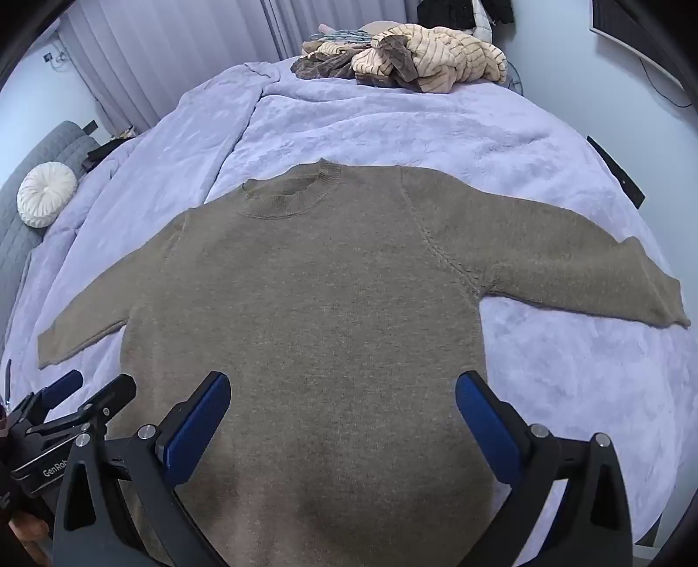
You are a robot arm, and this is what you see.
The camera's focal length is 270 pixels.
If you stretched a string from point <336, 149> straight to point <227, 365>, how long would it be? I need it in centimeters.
32.2 centimeters.

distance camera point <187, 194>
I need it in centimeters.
40.4 centimeters.

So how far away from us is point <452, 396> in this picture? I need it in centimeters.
18.4 centimeters.

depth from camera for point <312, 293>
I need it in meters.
0.252 meters.

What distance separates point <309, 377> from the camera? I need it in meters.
0.214 meters.

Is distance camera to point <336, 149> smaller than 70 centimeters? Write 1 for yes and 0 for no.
1

